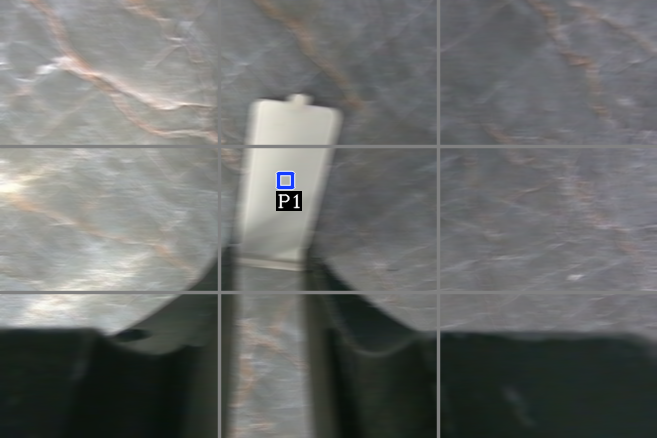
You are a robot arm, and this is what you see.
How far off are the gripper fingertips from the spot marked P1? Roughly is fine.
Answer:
It's 30 millimetres.
